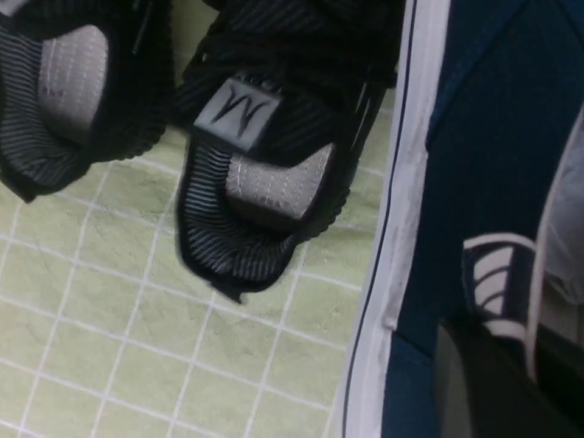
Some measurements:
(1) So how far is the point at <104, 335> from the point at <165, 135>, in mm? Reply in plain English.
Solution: The actual distance between the point at <104, 335> and the point at <165, 135> is close to 142 millimetres.
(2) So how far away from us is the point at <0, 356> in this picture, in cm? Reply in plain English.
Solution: The camera is separated from the point at <0, 356> by 36.8 centimetres.
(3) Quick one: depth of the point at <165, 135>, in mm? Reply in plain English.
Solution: Along the camera's viewing axis, the point at <165, 135> is 370 millimetres out.
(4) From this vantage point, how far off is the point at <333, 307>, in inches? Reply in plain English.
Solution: The camera is separated from the point at <333, 307> by 14.3 inches.
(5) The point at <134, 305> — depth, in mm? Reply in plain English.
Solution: The point at <134, 305> is at a depth of 368 millimetres.
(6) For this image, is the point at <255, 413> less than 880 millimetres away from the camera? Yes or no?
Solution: yes
